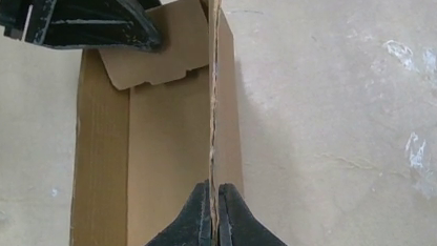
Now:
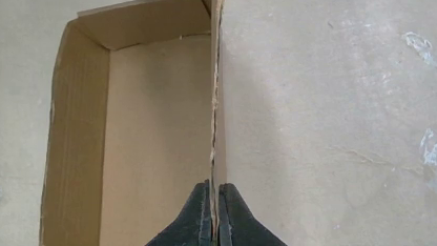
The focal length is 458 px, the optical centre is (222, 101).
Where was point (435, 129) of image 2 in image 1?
[419, 133]
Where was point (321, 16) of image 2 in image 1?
[305, 29]
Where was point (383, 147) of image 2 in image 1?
[370, 153]
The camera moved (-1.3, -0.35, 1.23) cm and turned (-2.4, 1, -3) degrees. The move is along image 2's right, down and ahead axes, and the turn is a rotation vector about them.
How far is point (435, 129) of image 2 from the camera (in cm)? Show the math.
Match in image 1: (419, 133)
Lens distortion: small
Without the rotation = (419, 133) rotated by (2.4, -1, 3) degrees = (408, 124)
Disparity in x = 408 - 435 = -27 px
Pixels from centre = 408 - 222 = 186 px
Depth = (focal length * move right - pixels from centre * move ahead) / disparity = (458 * (-1.3) - 186 * 1.23) / (-27) = (-595.4 - 228.78) / (-27) = -824.18 / (-27) = 30.5 cm
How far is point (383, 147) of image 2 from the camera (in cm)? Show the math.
Match in image 1: (370, 153)
Lens distortion: small
Without the rotation = (370, 153) rotated by (2.4, -1, 3) degrees = (358, 141)
Disparity in x = 358 - 383 = -25 px
Pixels from centre = 358 - 222 = 136 px
Depth = (focal length * move right - pixels from centre * move ahead) / disparity = (458 * (-1.3) - 136 * 1.23) / (-25) = (-595.4 - 167.28) / (-25) = -762.68 / (-25) = 30.5 cm
